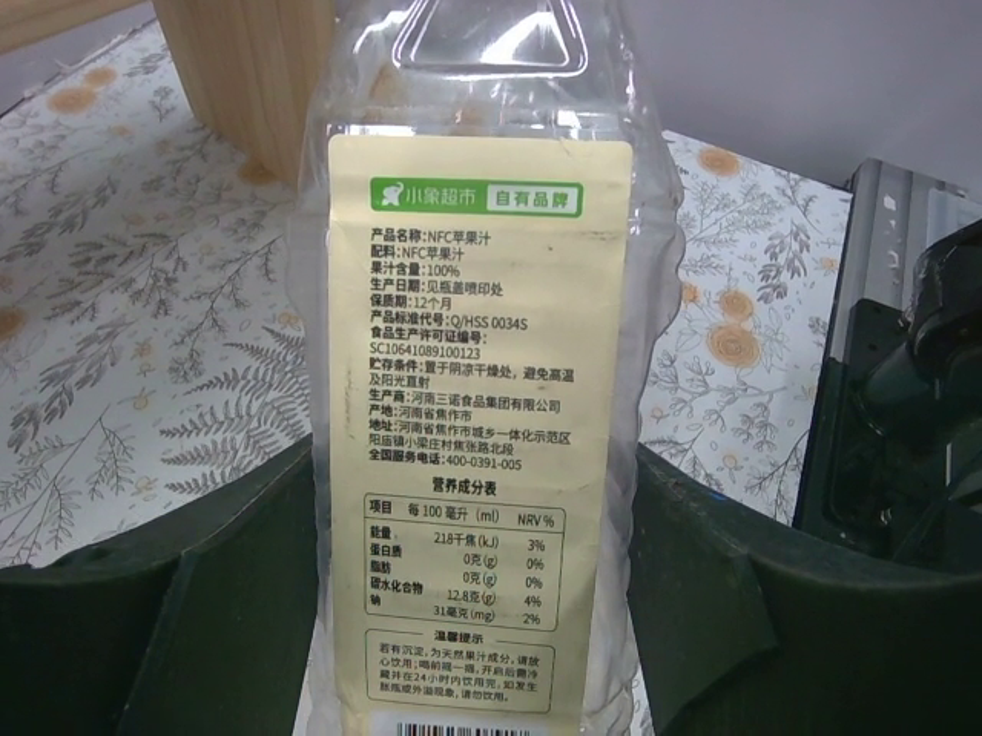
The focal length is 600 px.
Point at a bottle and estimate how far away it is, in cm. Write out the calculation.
Position in the image: (493, 72)
Endpoints: (310, 368), (648, 368)
Apparent span = 648 - 310 = 338 px
Physical span ≈ 6.3 cm
Distance from the camera = focal length * physical span / apparent span = 600 * 6.3 / 338 = 11.2 cm
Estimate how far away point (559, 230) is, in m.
0.102
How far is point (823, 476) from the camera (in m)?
0.384
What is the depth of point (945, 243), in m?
0.339
